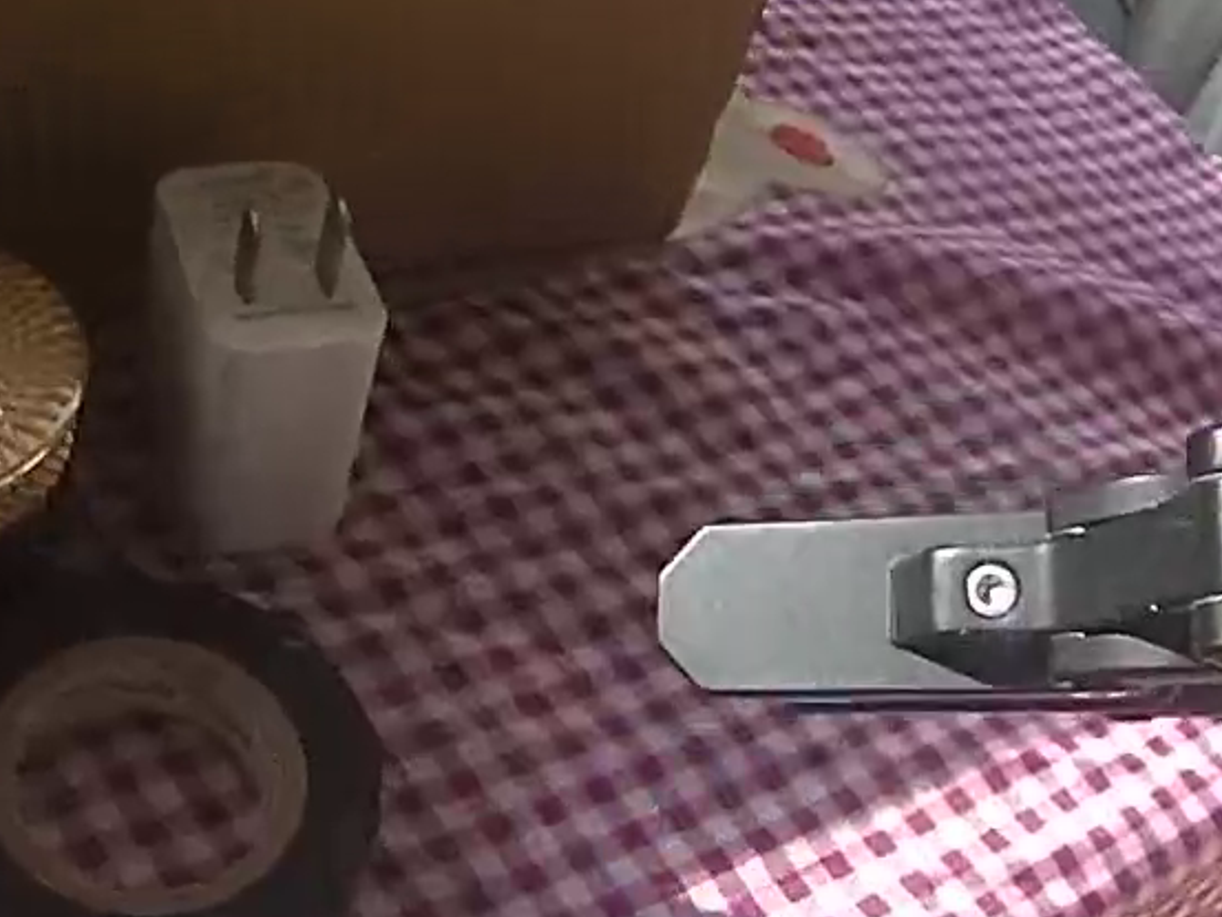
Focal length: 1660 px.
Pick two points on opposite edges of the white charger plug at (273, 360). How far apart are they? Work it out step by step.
True span ≈ 5.9 cm
Edge pixels: (249, 162), (297, 550)
Span in pixels = √((297 - 249)² + (550 - 162)²) = 391 px
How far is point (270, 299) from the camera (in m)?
0.227
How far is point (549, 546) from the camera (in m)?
0.265
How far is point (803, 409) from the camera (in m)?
0.299
